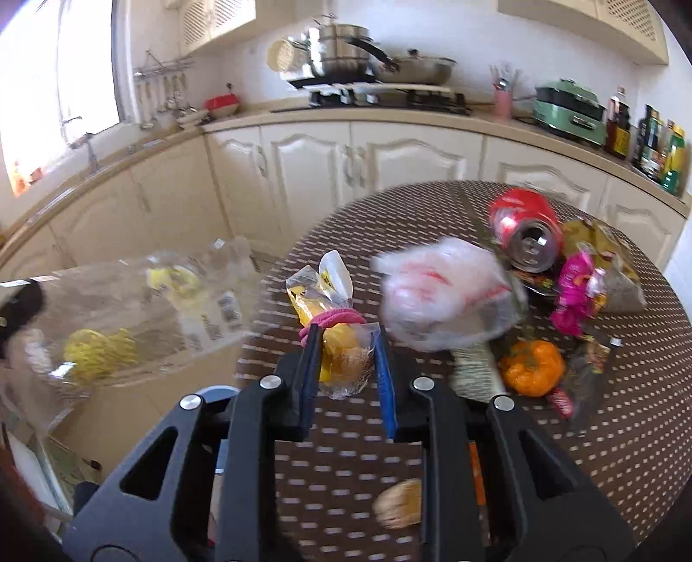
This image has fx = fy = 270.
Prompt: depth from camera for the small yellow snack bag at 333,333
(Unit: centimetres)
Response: 12.4

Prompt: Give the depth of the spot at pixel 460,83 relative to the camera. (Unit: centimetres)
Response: 89.9

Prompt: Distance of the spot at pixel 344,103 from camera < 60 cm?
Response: No.

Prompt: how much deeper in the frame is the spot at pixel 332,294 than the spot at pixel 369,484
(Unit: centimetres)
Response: 5.5

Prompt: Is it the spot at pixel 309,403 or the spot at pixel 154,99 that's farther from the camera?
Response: spot at pixel 154,99

